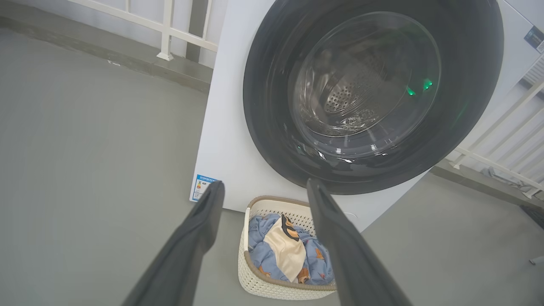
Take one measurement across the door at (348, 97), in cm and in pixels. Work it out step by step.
Physical size ~ 45.7 cm
Opposite edges: (243, 97), (491, 97)
Size in pixels = 491 - 243 = 248 px
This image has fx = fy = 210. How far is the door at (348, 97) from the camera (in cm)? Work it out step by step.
Depth = focal length * physical size / size in pixels = 210 * 45.7 / 248 = 38.7 cm
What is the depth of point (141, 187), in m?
0.607
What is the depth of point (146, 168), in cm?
66.3
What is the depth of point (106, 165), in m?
0.622
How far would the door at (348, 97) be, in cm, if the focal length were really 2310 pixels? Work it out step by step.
Depth = focal length * physical size / size in pixels = 2310 * 45.7 / 248 = 425.7 cm
